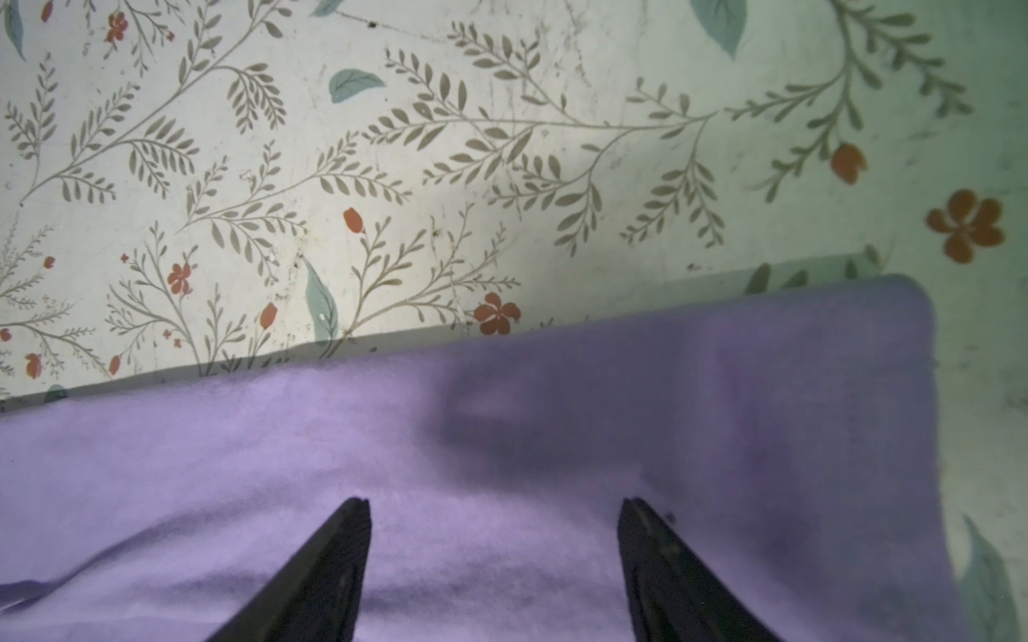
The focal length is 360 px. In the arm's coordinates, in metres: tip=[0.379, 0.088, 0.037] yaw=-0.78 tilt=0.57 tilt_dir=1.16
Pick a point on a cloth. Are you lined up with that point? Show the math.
Cloth: pixel (751, 413)
Spot straight below the gripper: (508, 482)
Error right in the image ≈ 0.070 m
Error up in the image ≈ 0.024 m
Image right, in the arm's axes = (cos(yaw), sin(yaw)) = (cos(-0.78), sin(-0.78)) = (0.711, -0.703)
Image up, in the arm's axes = (-sin(yaw), cos(yaw)) = (0.703, 0.711)
Move = error right · image right + error up · image up = 0.070 · (0.711, -0.703) + 0.024 · (0.703, 0.711) = (0.067, -0.032) m
New position = tip + move = (0.379, 0.088) + (0.067, -0.032) = (0.446, 0.056) m
Length of the move = √(0.067² + (-0.032)²) = 0.074 m
Lined up (within 0.02 m)? 0.074 ≥ 0.02, so no
